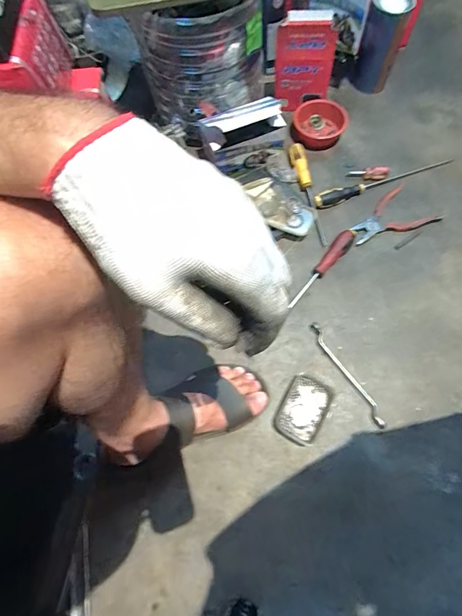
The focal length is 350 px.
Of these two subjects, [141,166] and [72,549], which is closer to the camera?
[141,166]

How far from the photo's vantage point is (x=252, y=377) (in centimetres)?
59.9

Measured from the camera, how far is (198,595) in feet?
1.798

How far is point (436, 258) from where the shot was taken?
0.659 metres

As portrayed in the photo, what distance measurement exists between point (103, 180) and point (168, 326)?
512mm

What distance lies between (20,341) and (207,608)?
521mm

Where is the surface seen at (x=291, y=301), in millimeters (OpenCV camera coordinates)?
(115, -17, 656)

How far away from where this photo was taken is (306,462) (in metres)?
0.579

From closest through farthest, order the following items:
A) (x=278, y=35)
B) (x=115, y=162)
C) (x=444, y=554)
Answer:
1. (x=115, y=162)
2. (x=444, y=554)
3. (x=278, y=35)

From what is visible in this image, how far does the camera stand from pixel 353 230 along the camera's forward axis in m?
0.671

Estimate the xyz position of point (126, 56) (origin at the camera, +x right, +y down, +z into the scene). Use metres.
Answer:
(-0.234, -0.568, 0.736)

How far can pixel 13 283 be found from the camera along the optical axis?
17.8cm

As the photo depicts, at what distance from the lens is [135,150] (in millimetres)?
172

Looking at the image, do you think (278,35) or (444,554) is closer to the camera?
(444,554)

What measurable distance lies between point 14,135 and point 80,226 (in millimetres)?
48

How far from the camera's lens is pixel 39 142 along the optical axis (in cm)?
15.2

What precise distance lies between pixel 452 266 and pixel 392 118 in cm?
39.8

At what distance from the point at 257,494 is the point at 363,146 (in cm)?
72.2

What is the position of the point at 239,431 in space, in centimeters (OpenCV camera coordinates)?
(1.8, 19.3, 59.7)

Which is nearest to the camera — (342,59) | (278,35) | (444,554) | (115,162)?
(115,162)

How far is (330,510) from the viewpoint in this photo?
1.822 feet

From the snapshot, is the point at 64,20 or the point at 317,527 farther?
the point at 64,20

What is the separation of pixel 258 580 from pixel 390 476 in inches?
9.35
